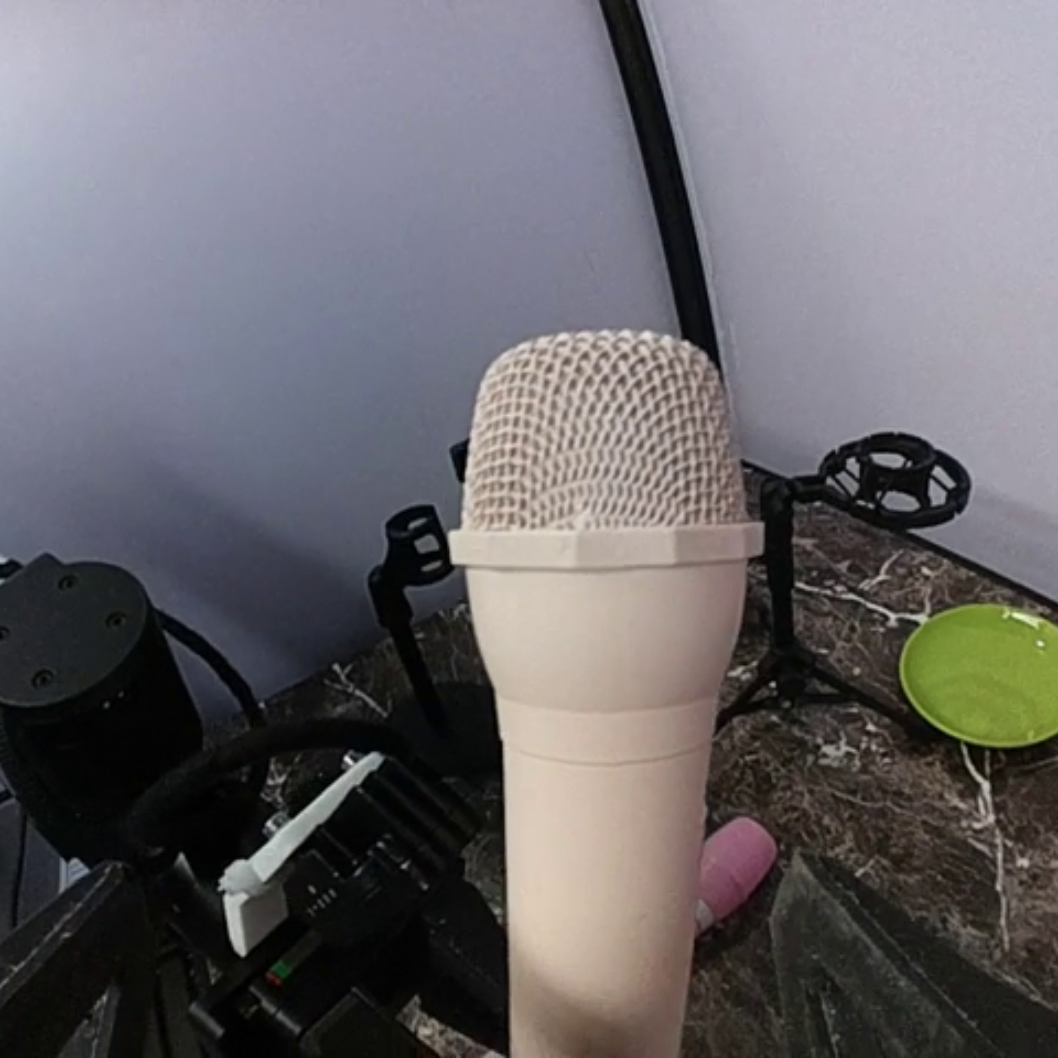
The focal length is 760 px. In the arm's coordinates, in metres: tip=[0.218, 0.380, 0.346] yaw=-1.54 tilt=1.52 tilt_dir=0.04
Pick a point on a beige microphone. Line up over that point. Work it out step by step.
Beige microphone: pixel (607, 538)
Going straight down, the gripper lands at: (524, 1026)
Gap right in the picture: about 0.029 m
Gap up in the picture: about 0.028 m
Picture right, in the arm's axes = (cos(yaw), sin(yaw)) = (cos(-1.54), sin(-1.54)) = (0.031, -1.000)
Picture up, in the arm's axes = (-sin(yaw), cos(yaw)) = (1.000, 0.031)
Move = gap right * picture right + gap up * picture up = 0.029 * (0.031, -1.000) + 0.028 * (1.000, 0.031) = (0.029, -0.028) m
New position = tip + move = (0.218, 0.380) + (0.029, -0.028) = (0.247, 0.352) m
Length of the move = sqrt(0.029^2 + (-0.028)^2) = 0.040 m
Already lined up (within 0.02 m)? 0.040 >= 0.02, so no
